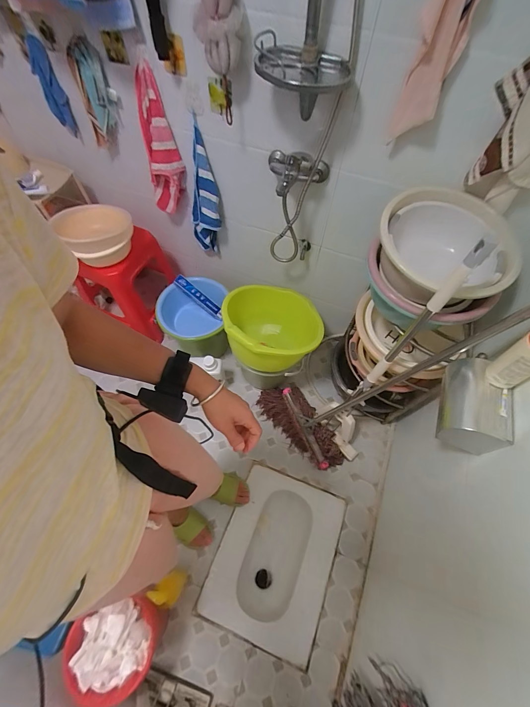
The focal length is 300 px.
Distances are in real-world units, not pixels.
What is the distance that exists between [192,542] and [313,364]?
0.918 m

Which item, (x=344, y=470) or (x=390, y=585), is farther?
(x=344, y=470)

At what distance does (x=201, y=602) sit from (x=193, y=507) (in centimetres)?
30.9

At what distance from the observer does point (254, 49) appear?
664 millimetres

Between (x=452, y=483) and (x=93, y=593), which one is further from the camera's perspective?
(x=452, y=483)

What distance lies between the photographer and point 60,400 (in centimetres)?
24.9

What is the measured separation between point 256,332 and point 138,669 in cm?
113.8

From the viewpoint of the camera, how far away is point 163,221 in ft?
4.142

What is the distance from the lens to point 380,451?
134.3cm

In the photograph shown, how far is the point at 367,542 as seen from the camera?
1.176 m

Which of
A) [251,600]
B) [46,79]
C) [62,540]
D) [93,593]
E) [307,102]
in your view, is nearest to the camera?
[62,540]

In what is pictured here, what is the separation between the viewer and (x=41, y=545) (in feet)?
0.841

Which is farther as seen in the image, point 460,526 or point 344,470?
point 344,470

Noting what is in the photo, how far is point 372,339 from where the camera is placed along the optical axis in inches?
38.85

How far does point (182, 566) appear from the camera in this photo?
112.6 centimetres

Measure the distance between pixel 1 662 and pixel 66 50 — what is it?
66.73 inches

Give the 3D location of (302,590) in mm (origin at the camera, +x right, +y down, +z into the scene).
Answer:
(141, 890, 1133)

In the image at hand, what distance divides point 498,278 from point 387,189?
0.405 meters

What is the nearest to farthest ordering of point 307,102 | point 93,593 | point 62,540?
point 62,540, point 93,593, point 307,102

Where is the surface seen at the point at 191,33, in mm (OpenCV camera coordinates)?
(-177, -775, 729)

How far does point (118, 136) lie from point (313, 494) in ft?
5.063

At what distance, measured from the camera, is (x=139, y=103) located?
3.007 ft

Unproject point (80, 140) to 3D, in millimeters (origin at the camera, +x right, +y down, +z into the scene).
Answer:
(-678, -784, 1109)
